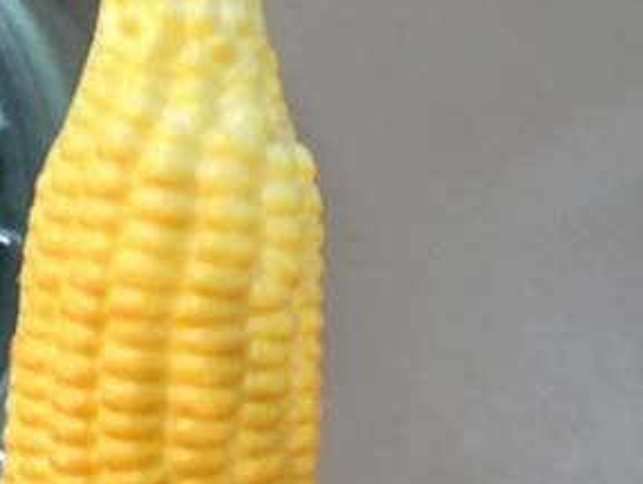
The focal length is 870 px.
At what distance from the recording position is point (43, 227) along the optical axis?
11.1 cm

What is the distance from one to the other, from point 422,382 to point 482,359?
0.028 m

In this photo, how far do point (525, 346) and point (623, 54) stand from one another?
0.130m

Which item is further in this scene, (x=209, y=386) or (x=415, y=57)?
(x=415, y=57)

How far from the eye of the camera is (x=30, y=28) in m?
0.281

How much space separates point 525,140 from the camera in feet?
1.291

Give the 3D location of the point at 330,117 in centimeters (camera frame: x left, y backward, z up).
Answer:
(-0.3, -40.0, 5.5)

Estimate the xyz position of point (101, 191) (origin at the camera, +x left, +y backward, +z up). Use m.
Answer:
(0.027, -0.106, 0.006)

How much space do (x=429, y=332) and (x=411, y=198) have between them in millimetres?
61

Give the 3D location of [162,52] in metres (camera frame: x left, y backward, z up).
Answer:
(0.020, -0.108, 0.023)

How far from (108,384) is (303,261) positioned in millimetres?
30

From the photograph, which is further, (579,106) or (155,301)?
(579,106)

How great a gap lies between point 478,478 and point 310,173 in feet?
1.019

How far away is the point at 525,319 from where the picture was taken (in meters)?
0.393

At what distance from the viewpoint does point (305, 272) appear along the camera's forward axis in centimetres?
11.4

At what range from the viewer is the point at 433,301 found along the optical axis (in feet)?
1.300

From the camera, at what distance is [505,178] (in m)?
0.394

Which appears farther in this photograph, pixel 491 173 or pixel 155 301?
pixel 491 173

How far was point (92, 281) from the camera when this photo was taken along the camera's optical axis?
0.106 m

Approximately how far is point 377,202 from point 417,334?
6.2 cm

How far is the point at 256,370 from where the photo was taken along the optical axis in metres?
0.110
